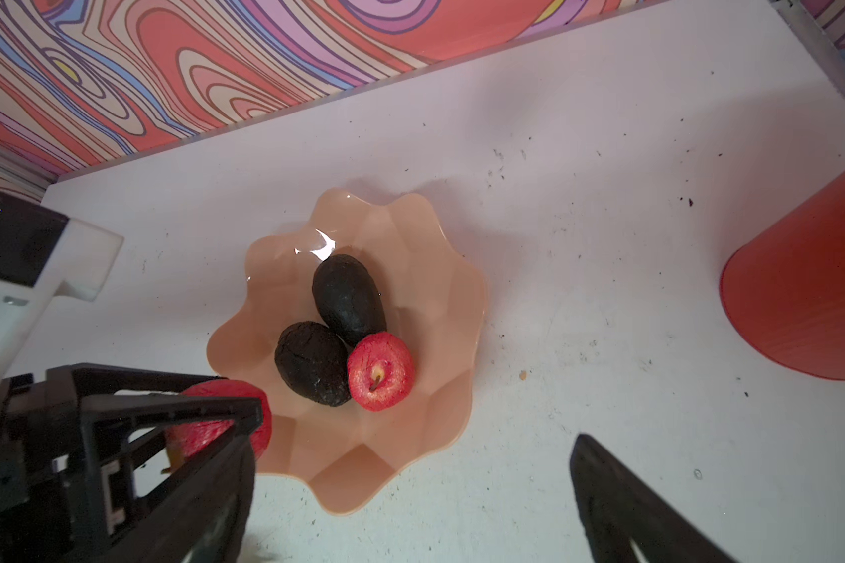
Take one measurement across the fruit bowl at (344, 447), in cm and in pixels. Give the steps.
Physical span ≈ 24.1 cm
Edges: (272, 236), (426, 454)
Span in the image = √((426 − 272)² + (454 − 236)²) = 267 px
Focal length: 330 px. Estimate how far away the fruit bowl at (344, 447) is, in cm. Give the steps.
Distance = focal length × physical span ÷ span in the image = 330 × 24.1 ÷ 267 = 29.8 cm
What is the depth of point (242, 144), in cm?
51.5
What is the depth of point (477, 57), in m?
0.447
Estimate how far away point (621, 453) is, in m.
0.251
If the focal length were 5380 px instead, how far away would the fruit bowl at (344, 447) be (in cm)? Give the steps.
Distance = focal length × physical span ÷ span in the image = 5380 × 24.1 ÷ 267 = 485.6 cm
